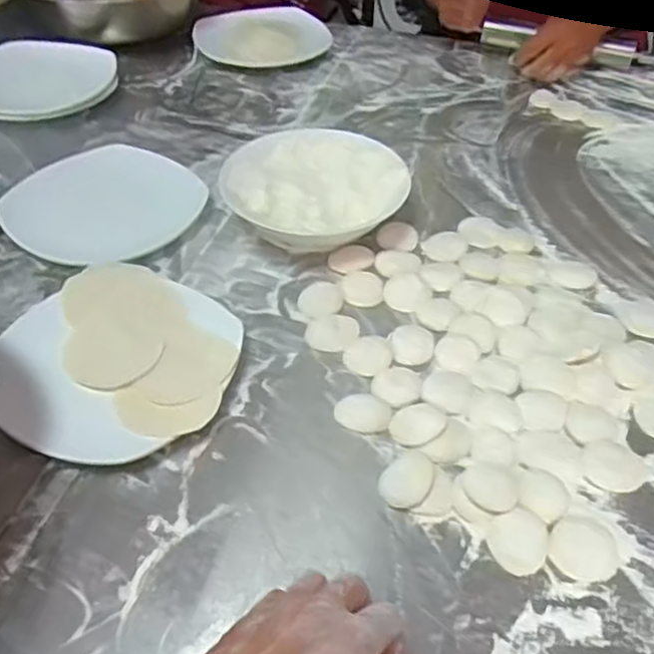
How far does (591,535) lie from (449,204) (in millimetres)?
381

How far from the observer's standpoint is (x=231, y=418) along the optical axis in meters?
0.511

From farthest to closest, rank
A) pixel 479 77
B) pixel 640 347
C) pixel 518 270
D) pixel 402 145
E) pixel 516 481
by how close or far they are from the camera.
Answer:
pixel 479 77 > pixel 402 145 > pixel 518 270 > pixel 640 347 > pixel 516 481

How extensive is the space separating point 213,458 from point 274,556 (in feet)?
0.289

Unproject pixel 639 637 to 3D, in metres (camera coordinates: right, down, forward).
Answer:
(0.184, 0.183, 0.408)

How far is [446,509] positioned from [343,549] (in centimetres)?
7.4

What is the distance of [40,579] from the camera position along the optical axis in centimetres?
41.5

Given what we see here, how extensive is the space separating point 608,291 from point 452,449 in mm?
249

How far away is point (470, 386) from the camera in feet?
1.748

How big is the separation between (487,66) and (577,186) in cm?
31.1

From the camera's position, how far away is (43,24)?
97.7 cm

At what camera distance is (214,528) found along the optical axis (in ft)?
1.467

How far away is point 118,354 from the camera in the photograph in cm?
53.8

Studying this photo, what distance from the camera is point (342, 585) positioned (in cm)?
36.0

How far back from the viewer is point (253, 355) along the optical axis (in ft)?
1.829

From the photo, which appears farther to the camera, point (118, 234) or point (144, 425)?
point (118, 234)

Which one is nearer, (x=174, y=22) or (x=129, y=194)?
(x=129, y=194)

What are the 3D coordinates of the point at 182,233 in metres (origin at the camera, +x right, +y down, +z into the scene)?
(-0.140, -0.091, 0.671)

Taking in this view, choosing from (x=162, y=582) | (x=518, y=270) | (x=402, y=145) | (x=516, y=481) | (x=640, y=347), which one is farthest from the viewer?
(x=402, y=145)

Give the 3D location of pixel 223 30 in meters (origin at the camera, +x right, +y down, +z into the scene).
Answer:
(-0.149, -0.424, 1.000)

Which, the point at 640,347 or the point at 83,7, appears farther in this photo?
the point at 83,7

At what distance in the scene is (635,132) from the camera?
33.07 inches

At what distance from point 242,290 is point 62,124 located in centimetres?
38.4
